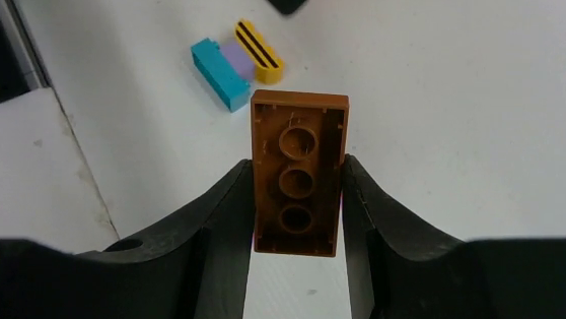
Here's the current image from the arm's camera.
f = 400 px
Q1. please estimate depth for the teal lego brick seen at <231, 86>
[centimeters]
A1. 35.0

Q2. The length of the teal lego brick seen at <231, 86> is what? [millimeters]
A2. 69

